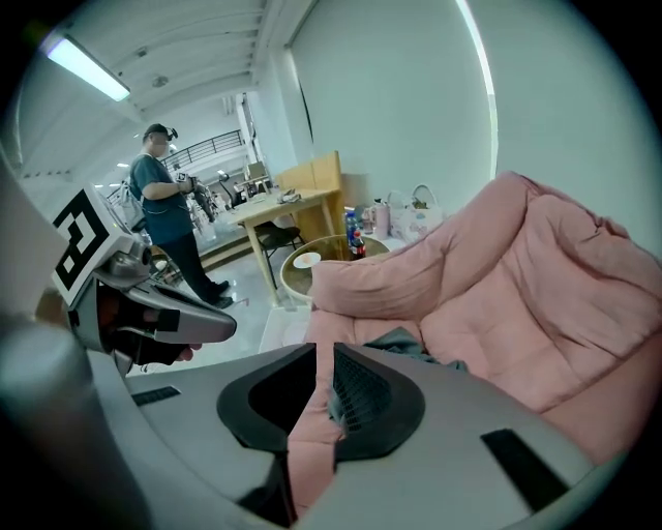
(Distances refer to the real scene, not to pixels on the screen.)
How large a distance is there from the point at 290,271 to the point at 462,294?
0.740 metres

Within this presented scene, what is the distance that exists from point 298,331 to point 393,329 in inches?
24.08

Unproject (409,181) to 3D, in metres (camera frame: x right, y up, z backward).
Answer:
(0.498, 0.522, -0.850)

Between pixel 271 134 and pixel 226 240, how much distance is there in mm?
1778

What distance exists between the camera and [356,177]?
3.963 ft

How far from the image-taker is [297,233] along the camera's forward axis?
4.539ft

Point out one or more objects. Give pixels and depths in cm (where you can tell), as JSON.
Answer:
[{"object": "cloth", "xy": [398, 343], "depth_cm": 36.6}, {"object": "person", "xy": [167, 208]}]

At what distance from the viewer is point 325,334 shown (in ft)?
1.488

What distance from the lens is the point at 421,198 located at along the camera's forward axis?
83.1 centimetres

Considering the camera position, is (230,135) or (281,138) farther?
(230,135)

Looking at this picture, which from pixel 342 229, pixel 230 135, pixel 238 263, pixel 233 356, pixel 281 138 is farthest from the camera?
pixel 230 135

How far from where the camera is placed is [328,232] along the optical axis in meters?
1.284

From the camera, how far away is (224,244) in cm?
214.7

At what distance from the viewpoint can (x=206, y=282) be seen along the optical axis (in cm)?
127.6

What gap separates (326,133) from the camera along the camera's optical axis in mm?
1236

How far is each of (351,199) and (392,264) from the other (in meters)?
1.111

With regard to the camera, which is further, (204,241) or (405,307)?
(204,241)

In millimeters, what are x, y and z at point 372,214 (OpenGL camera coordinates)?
(273, 316, -941)
